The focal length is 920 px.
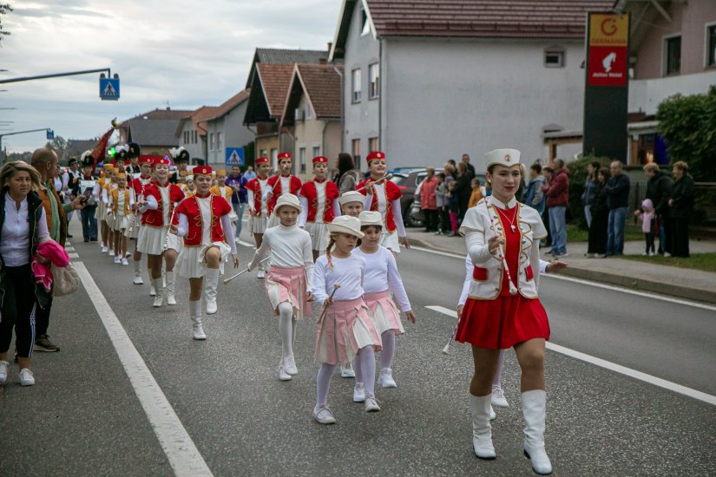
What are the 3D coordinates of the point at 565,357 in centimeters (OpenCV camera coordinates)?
(186, 107, 826)

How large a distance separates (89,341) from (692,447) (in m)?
5.94

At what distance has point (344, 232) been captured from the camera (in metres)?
6.39

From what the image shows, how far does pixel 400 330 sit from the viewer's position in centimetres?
689

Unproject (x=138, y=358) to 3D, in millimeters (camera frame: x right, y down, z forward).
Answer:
(-1963, 1074, 8219)

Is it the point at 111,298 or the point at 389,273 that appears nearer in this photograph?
the point at 389,273

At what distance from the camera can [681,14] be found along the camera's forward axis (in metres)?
31.2

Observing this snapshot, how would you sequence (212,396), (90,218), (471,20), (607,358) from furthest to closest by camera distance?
1. (471,20)
2. (90,218)
3. (607,358)
4. (212,396)

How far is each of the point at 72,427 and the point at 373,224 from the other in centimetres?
251

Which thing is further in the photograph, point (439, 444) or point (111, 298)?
point (111, 298)

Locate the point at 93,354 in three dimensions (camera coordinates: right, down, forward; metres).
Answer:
(-2.43, 1.07, 8.45)

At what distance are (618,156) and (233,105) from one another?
171 feet

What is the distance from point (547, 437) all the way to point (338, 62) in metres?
56.5

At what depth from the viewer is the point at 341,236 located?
643 centimetres

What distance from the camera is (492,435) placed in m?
5.74

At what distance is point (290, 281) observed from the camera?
784 centimetres

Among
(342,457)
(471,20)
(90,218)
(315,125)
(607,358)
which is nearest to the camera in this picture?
(342,457)

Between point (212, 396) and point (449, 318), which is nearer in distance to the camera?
point (212, 396)

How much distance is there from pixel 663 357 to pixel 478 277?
152 inches

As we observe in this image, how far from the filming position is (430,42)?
39531 millimetres

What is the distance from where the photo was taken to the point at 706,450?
17.8 feet

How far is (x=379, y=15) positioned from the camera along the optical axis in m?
38.9

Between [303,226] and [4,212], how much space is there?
5771 mm
